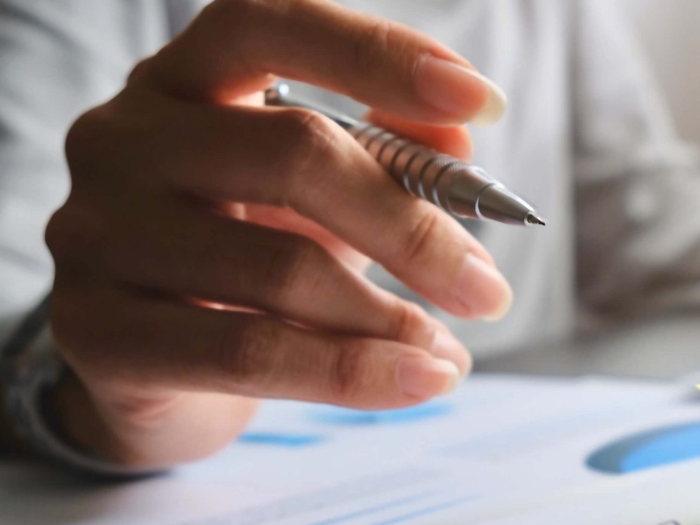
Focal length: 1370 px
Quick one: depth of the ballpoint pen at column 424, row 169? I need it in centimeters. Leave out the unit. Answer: 27.3
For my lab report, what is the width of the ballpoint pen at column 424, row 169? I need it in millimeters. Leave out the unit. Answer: 9
